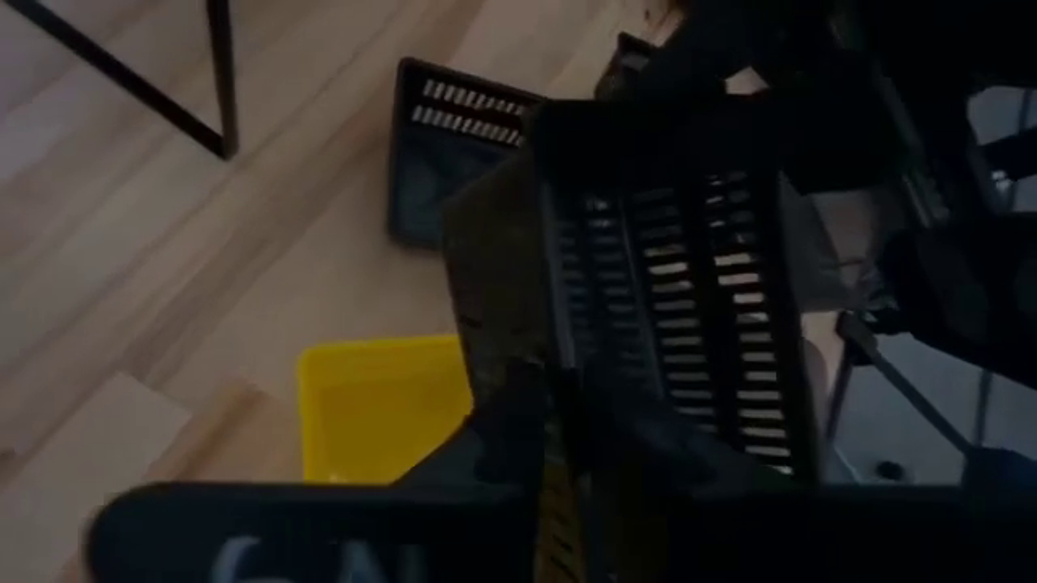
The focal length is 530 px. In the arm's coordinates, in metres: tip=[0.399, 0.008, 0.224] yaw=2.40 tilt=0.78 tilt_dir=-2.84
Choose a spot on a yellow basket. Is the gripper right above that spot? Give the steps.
Yellow basket: pixel (381, 404)
Where the gripper would land: (367, 436)
Error right in the image ≈ 0.006 m
Error up in the image ≈ 0.018 m
Image right, in the arm's axes = (cos(yaw), sin(yaw)) = (cos(2.40), sin(2.40)) = (-0.737, 0.675)
Image up, in the arm's axes = (-sin(yaw), cos(yaw)) = (-0.675, -0.737)
Move = error right × image right + error up × image up = 0.006 × (-0.737, 0.675) + 0.018 × (-0.675, -0.737) = (-0.017, -0.009) m
Goal = tip + move = (0.399, 0.008) + (-0.017, -0.009) = (0.382, -0.001) m
Distance to move = √((-0.017)² + (-0.009)²) = 0.019 m
Lined up (within 0.02 m)? 0.019 < 0.02, so yes
